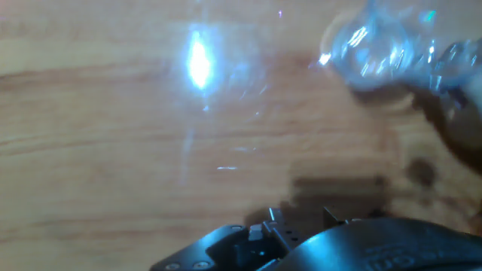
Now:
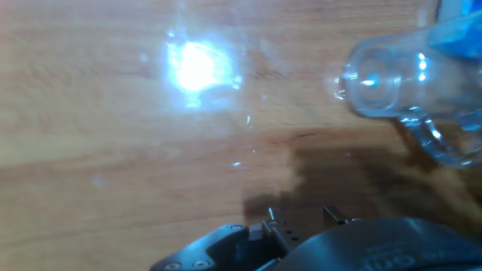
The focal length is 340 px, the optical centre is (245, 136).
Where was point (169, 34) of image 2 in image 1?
out of view
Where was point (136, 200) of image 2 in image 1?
[158, 114]
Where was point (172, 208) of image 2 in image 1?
[192, 124]
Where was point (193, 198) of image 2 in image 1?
[215, 116]
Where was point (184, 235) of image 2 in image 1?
[203, 153]
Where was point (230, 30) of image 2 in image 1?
out of view
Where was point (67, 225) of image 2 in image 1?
[87, 135]
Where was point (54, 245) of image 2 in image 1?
[73, 154]
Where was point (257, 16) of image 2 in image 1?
out of view
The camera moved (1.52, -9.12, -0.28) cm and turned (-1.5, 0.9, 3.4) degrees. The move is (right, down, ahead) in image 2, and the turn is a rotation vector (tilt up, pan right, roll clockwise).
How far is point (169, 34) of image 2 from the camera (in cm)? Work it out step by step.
Same point in image 1: out of view, so can't triangulate
Depth ≈ 33.6 cm
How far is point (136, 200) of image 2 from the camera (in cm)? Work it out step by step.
Same point in image 1: (158, 114)
Lens distortion: small
With the camera's turn undone = (158, 114) rotated by (1.5, -0.9, -3.4) degrees = (151, 110)
Shift in y = 110 − 200 = -90 px
Pixels from centre = 110 − 136 = -26 px
Depth = (focal length × move down − pixels from centre × move ahead) / shift = (340 × (-9.12) − (-26) × (-0.28)) / (-90) = (-3100.8 − 7.28) / (-90) = -3108.08 / (-90) = 34.5 cm
